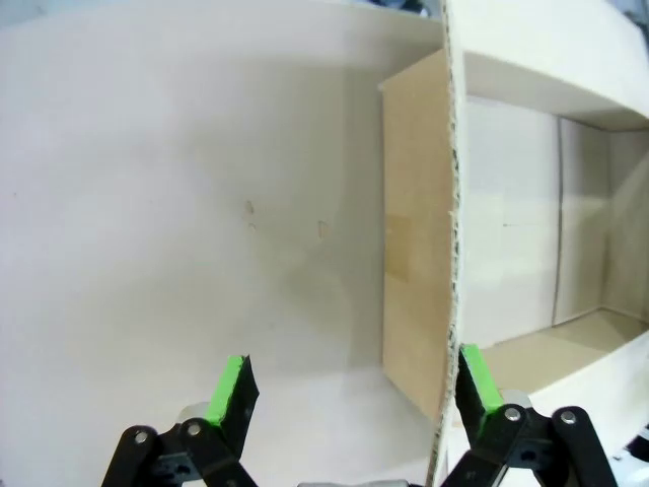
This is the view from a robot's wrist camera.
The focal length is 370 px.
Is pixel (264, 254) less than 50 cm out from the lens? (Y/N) Y.
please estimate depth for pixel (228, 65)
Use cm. I'd say 24.4 cm.
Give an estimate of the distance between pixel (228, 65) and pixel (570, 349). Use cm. I get 41.1 cm.
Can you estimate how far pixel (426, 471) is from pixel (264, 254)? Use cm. 31.3 cm or so.
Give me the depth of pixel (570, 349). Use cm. The depth is 31.2 cm.
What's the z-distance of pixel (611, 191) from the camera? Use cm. Maybe 38.2 cm.
